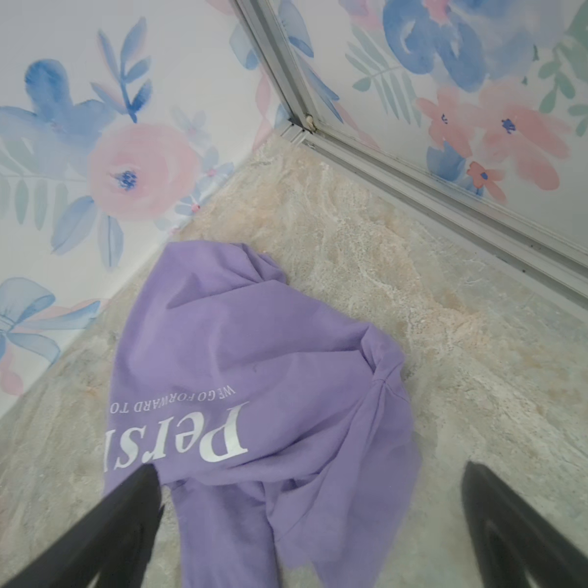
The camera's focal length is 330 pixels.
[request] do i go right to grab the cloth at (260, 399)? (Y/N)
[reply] N.
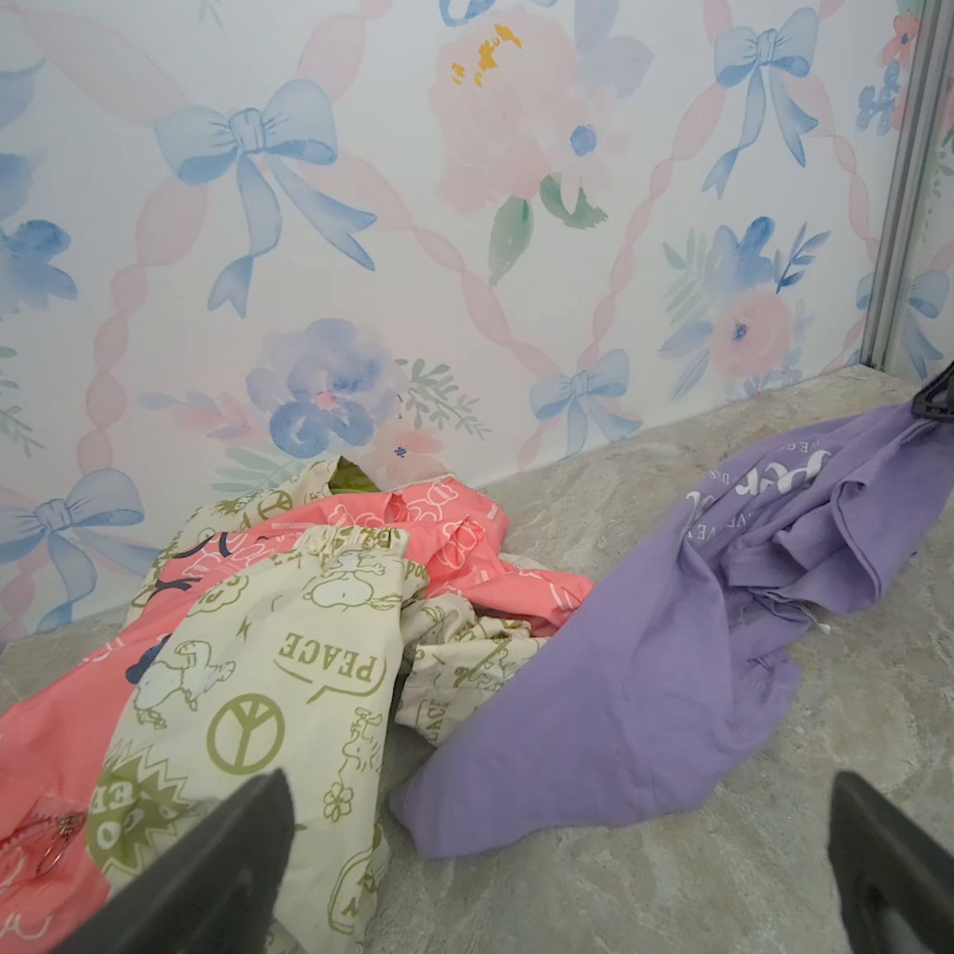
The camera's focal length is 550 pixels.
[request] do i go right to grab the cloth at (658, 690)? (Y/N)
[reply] Y.
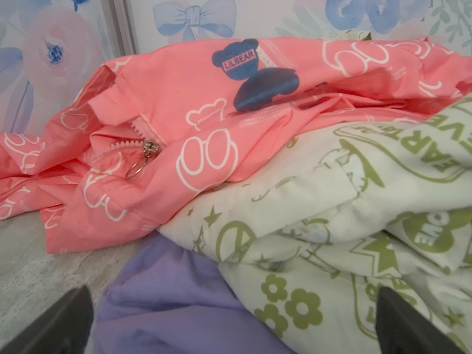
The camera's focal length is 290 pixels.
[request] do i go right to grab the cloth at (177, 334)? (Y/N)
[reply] N.
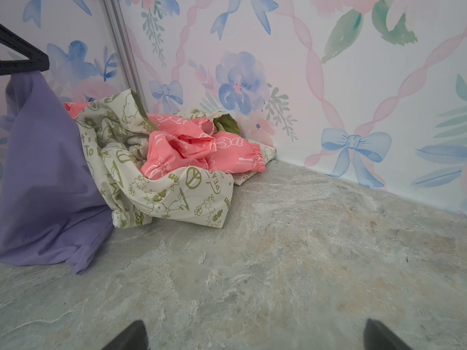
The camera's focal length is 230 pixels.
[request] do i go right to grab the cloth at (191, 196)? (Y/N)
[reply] N.
